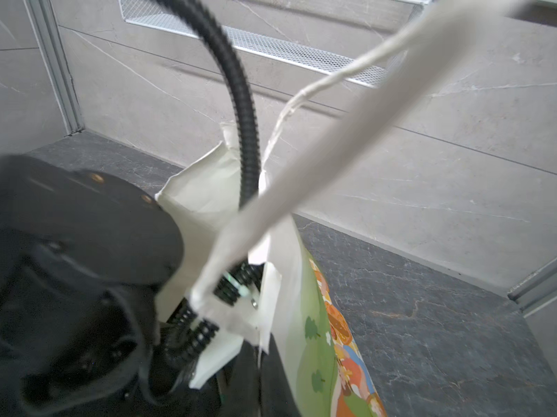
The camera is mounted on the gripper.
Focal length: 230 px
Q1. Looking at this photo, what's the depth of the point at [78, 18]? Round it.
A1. 50 centimetres, roughly.

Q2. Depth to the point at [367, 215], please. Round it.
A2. It's 55 centimetres away.

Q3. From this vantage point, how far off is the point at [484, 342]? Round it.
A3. Depth: 42 centimetres.

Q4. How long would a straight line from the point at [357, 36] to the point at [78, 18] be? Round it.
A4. Just about 61 centimetres.

